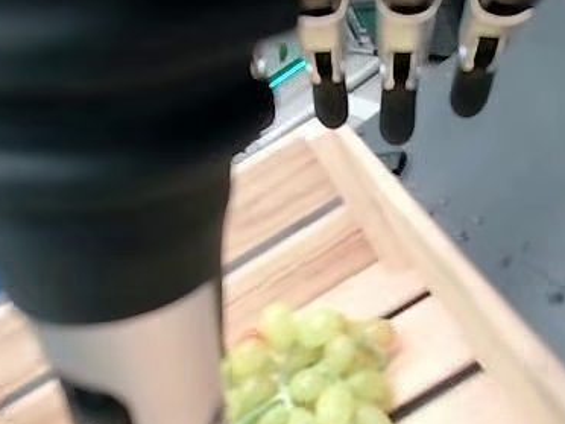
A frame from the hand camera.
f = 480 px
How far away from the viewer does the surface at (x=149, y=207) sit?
Somewhere near 63 millimetres.
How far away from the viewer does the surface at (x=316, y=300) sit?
Somewhere near 320 millimetres.
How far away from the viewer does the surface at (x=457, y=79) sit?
Somewhere near 151 millimetres.
